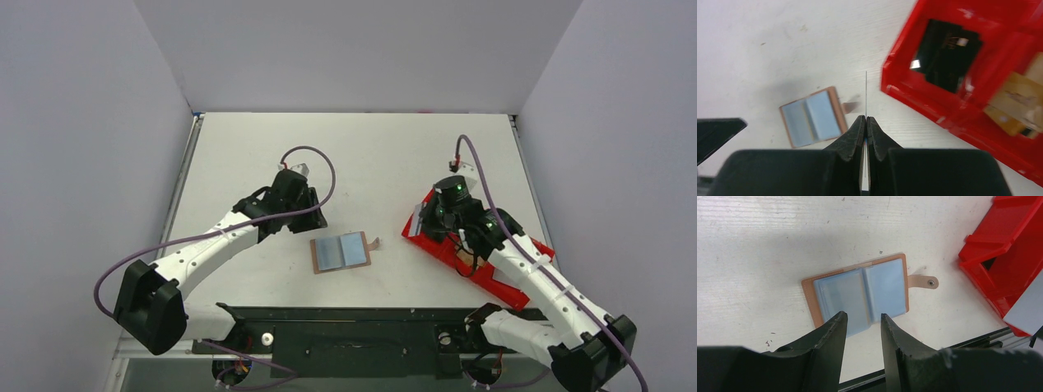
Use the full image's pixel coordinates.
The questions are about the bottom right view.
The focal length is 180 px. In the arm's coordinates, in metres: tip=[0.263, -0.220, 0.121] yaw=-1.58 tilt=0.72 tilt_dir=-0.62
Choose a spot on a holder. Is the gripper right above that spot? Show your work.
Holder: at (860, 294)
Where the gripper would land: (832, 287)
Gap right in the image ≈ 0.041 m
Gap up in the image ≈ -0.016 m
Image right, in the arm's axes = (cos(yaw), sin(yaw)) = (cos(-1.58), sin(-1.58)) = (-0.009, -1.000)
Image up, in the arm's axes = (-sin(yaw), cos(yaw)) = (1.000, -0.009)
Move = gap right × image right + gap up × image up = 0.041 × (-0.009, -1.000) + (-0.016) × (1.000, -0.009) = (-0.016, -0.041) m
New position = tip + move = (0.263, -0.220) + (-0.016, -0.041) = (0.247, -0.261) m
Length of the move = √((-0.016)² + (-0.041)²) = 0.044 m
Lined up (within 0.02 m)? 0.044 ≥ 0.02, so no
